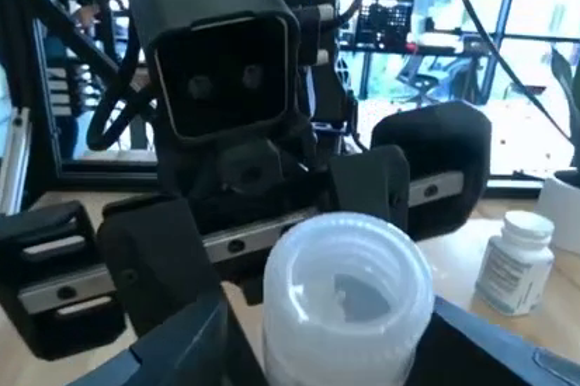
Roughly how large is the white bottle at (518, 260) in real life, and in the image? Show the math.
Real size ≈ 9.0 cm
Edge pixels: (502, 311), (533, 214)
Size in the image = sqrt((533 - 502)^2 + (311 - 214)^2) = 102 px
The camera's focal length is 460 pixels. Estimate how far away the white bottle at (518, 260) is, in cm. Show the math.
Depth = focal length * real size / size in the image = 460 * 9.0 / 102 = 40.6 cm
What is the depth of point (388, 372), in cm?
8.4
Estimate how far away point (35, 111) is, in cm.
56.7
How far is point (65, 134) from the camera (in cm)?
61.9
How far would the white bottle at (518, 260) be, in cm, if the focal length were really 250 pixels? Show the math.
Depth = focal length * real size / size in the image = 250 * 9.0 / 102 = 22.1 cm
